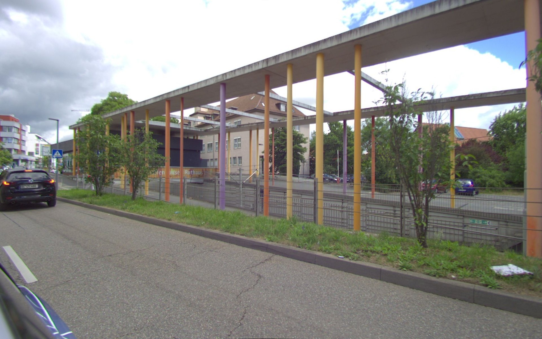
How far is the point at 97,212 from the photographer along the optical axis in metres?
10.7

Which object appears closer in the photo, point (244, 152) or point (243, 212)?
point (243, 212)

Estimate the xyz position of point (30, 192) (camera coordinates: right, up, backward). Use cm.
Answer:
(-918, -89, -1096)

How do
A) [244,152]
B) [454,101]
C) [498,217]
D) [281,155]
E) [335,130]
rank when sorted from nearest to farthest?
[498,217], [454,101], [281,155], [244,152], [335,130]

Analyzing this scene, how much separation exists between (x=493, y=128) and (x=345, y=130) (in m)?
24.3

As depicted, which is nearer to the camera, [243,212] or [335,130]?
[243,212]

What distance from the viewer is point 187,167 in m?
35.6

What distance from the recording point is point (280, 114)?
174 ft

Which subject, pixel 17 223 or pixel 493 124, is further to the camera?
pixel 493 124

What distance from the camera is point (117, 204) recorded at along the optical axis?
1144cm

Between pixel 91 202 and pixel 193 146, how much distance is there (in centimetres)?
2318

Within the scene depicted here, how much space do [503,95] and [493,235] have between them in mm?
7364

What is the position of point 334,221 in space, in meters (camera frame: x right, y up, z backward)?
(5.34, -4.01, -22.05)

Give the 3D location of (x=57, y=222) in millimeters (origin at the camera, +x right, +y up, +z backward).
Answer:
(-6613, -1665, -8907)

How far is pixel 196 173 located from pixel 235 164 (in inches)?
853

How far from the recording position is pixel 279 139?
133ft

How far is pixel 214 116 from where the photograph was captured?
208 feet

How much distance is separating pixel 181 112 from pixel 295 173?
109ft

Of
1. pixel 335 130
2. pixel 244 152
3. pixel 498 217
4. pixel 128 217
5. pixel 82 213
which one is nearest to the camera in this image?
pixel 128 217

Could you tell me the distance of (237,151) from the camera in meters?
54.2

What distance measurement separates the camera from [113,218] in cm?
943

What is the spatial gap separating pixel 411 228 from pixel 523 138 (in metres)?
32.1

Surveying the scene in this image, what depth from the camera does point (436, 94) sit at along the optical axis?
413cm
